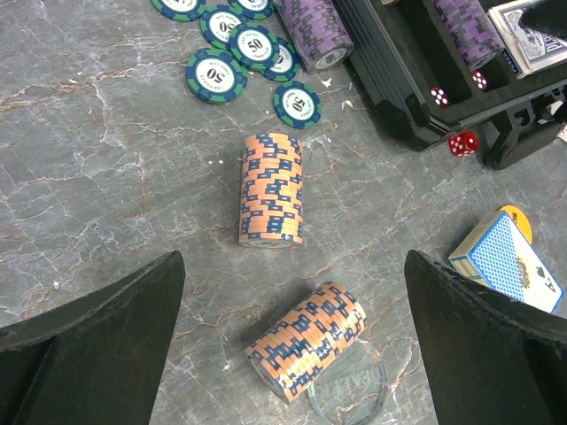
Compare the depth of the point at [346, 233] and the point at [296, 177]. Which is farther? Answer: Of the point at [346, 233] and the point at [296, 177], the more distant from the viewpoint is the point at [346, 233].
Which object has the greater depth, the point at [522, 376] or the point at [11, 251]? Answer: Of the two, the point at [522, 376] and the point at [11, 251], the farther is the point at [11, 251].
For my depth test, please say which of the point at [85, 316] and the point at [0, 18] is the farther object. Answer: As for the point at [85, 316] and the point at [0, 18], the farther away is the point at [0, 18].
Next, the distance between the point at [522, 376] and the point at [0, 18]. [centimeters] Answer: The real-world distance between the point at [522, 376] and the point at [0, 18] is approximately 31.0cm.
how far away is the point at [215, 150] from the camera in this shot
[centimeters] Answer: The point at [215, 150] has a depth from the camera of 26.5cm.
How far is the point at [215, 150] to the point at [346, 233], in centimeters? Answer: The point at [215, 150] and the point at [346, 233] are 11.3cm apart.
